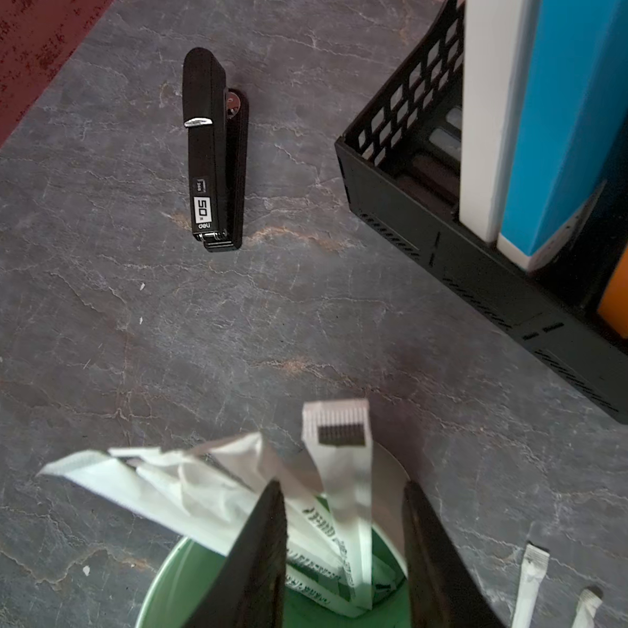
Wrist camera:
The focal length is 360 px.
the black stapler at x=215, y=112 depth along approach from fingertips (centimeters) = 26.2
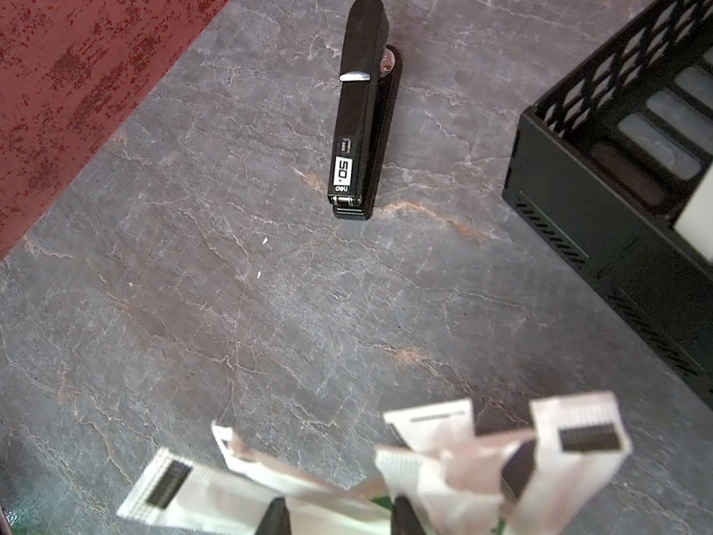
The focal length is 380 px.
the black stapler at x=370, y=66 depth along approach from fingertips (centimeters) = 26.1
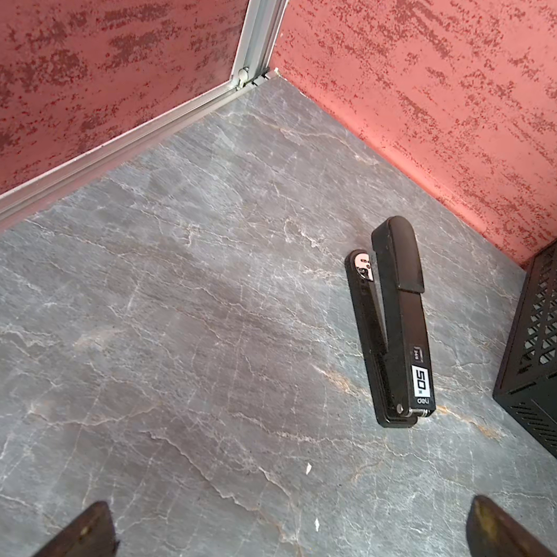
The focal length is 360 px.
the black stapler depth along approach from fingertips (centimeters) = 15.7
